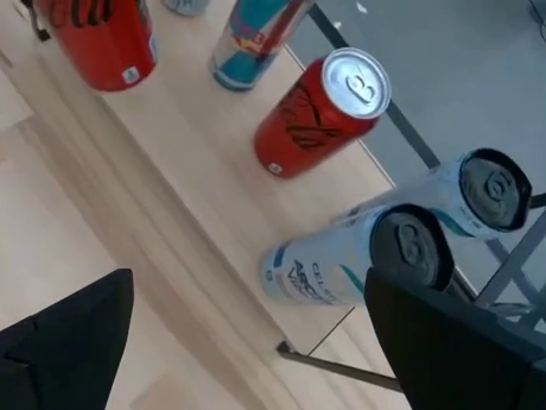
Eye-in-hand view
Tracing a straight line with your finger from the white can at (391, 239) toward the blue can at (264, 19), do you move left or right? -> left
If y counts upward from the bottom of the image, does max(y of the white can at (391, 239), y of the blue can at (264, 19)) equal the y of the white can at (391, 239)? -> no
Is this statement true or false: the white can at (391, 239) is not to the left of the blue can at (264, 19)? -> true
